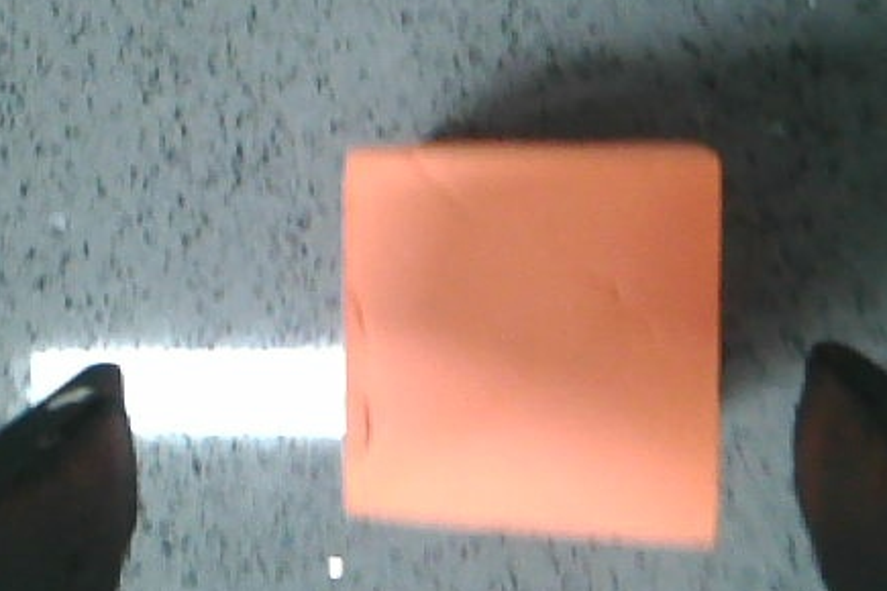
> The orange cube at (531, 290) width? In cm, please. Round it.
6cm.
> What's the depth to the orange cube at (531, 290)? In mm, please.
163mm.
